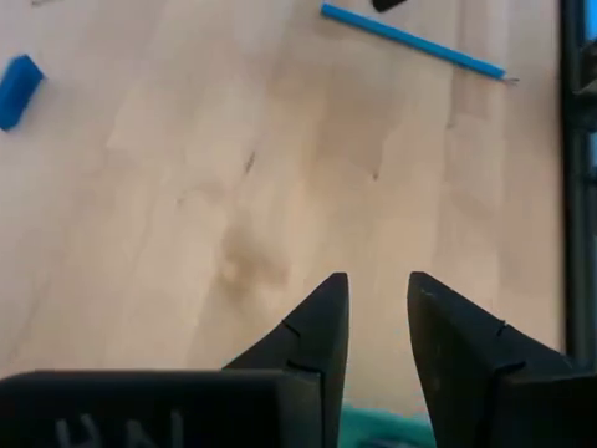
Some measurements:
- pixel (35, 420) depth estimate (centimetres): 4
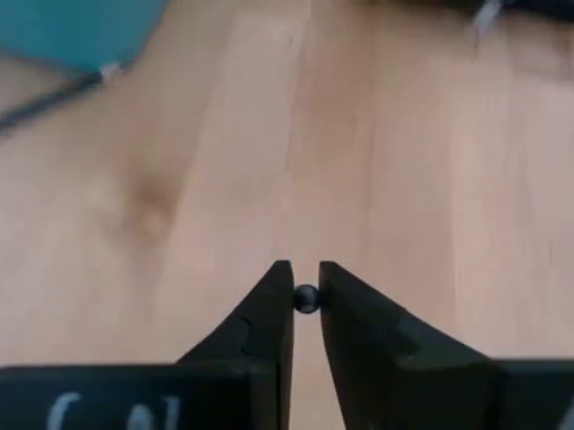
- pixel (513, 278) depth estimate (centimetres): 20
